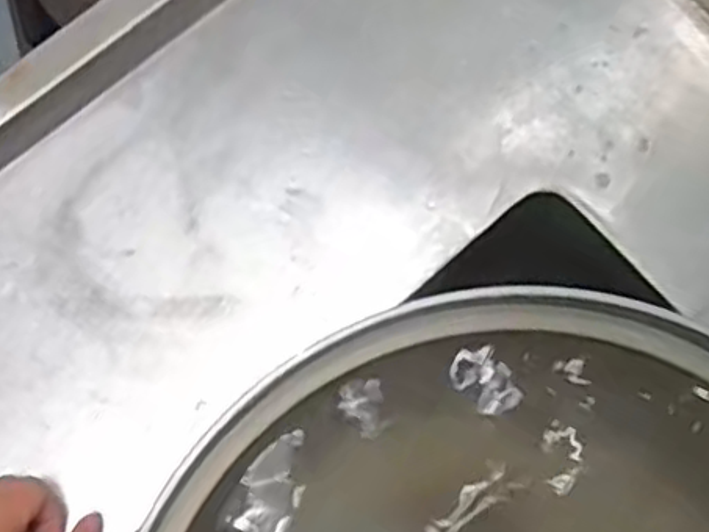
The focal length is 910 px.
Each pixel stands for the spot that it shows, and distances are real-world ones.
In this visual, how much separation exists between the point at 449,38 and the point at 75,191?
0.260m

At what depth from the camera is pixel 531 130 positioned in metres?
0.594

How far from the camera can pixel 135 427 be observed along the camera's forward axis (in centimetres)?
52.7

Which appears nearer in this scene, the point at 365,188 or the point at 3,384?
the point at 3,384

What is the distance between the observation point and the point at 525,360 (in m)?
0.555

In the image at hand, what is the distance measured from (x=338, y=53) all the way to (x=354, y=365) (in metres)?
0.206

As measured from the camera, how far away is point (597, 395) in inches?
21.88

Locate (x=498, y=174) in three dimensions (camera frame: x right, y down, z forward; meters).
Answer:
(0.090, -0.057, 0.584)

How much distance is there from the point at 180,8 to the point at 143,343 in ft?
0.711

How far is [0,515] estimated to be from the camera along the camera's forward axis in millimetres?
455

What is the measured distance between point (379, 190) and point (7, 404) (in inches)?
10.24

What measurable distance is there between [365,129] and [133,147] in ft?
0.482

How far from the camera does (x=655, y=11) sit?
620mm

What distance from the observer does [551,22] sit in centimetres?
61.5

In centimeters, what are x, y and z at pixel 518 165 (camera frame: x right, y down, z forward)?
(10.3, -6.3, 58.8)

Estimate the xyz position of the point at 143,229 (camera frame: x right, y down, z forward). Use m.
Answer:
(-0.131, -0.022, 0.558)

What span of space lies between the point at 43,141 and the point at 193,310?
14.3 cm

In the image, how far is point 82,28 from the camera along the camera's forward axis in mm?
569

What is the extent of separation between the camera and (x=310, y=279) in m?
0.561
